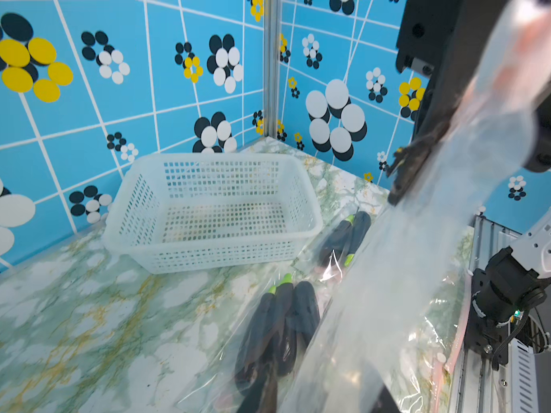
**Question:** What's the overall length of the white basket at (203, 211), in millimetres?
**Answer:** Roughly 358 millimetres at its longest.

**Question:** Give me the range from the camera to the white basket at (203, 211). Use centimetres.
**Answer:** The white basket at (203, 211) sits about 62.8 centimetres away.

